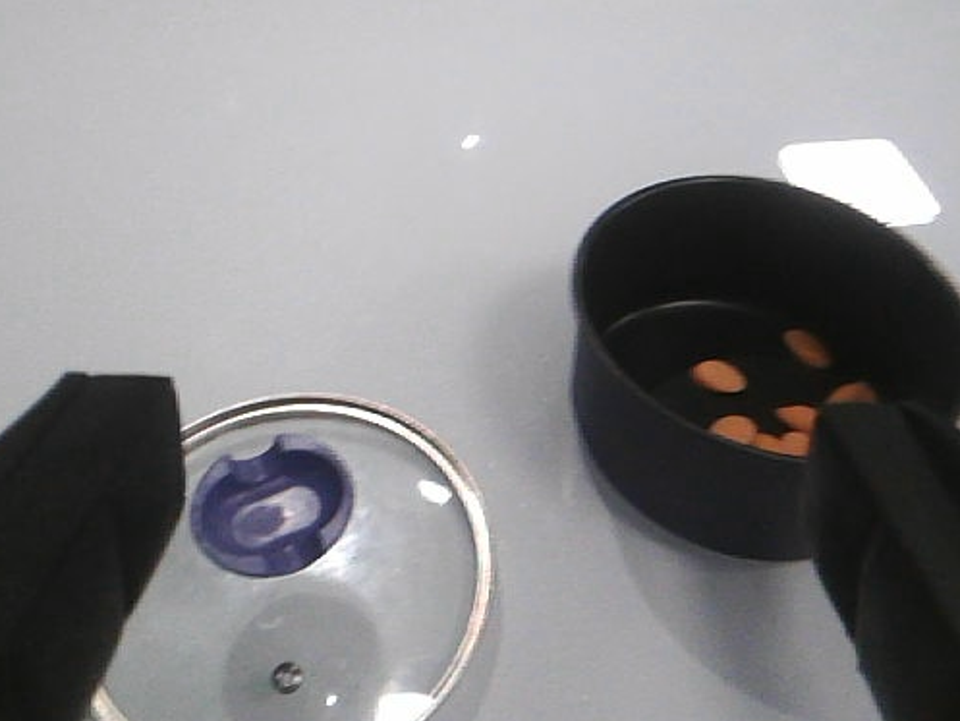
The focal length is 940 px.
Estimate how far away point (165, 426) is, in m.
0.108
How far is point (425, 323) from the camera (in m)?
0.503
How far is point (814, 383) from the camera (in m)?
0.475
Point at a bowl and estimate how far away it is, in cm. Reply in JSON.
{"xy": [812, 308], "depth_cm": 48.2}
